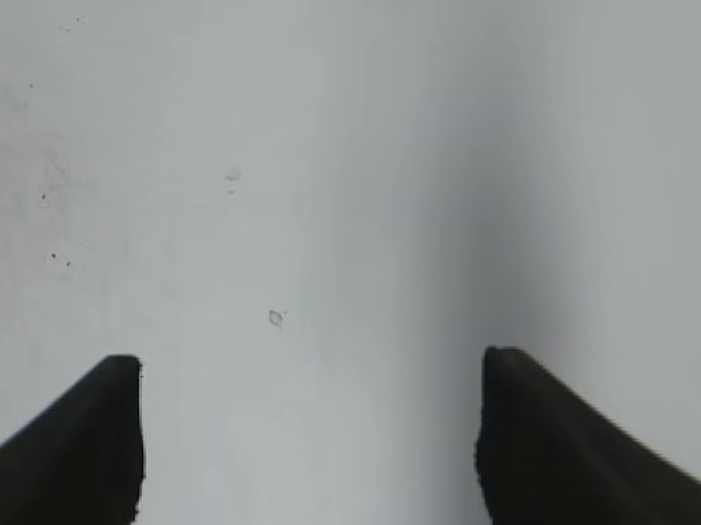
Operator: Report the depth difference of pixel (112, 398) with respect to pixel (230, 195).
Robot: -288 mm.
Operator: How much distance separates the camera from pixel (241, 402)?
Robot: 376 mm.
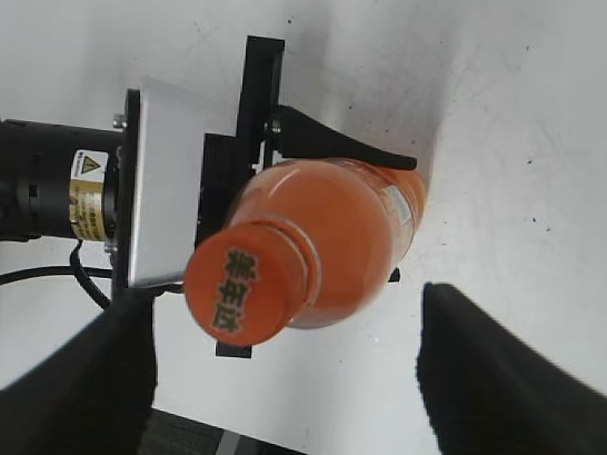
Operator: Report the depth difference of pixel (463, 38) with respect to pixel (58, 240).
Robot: -96 mm.
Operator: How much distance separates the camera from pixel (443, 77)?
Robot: 334 mm.
